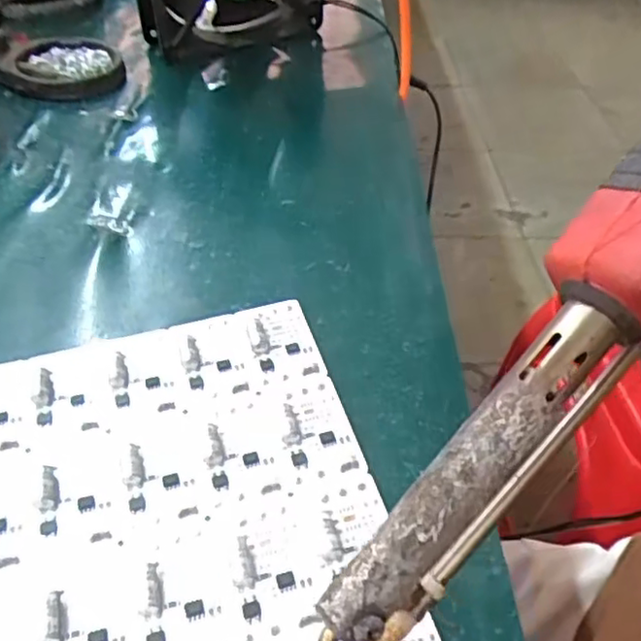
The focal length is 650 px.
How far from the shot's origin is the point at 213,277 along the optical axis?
0.901 ft

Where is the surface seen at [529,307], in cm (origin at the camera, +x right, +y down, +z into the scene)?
(41.6, -2.6, 130.5)

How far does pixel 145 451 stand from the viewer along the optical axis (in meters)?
0.210

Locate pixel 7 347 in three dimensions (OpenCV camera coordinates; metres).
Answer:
(-0.118, 0.010, 0.243)

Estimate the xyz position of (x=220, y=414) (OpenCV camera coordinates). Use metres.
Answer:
(-0.034, 0.032, 0.220)

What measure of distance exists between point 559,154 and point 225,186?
1.545m

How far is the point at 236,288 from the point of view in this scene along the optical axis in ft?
0.885

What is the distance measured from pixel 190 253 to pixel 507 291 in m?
1.144

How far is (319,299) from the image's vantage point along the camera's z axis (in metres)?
0.268

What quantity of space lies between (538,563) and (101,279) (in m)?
0.308

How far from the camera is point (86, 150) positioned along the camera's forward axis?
346 millimetres

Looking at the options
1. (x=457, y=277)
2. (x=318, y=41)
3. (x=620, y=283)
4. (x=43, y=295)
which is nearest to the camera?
(x=620, y=283)

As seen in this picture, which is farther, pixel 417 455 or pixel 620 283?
pixel 417 455

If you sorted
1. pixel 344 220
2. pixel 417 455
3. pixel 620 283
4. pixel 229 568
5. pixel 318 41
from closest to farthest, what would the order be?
pixel 620 283 → pixel 229 568 → pixel 417 455 → pixel 344 220 → pixel 318 41

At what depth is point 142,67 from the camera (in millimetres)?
549

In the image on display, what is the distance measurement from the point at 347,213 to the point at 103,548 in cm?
18.5

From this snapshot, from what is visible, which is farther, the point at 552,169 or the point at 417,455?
the point at 552,169

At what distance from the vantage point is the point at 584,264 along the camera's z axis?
0.136 meters

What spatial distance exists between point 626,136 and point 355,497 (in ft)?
5.840

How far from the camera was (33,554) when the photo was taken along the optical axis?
0.610 ft

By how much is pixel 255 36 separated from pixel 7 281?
270 mm

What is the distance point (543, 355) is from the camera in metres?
0.137

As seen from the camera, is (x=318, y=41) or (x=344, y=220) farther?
(x=318, y=41)
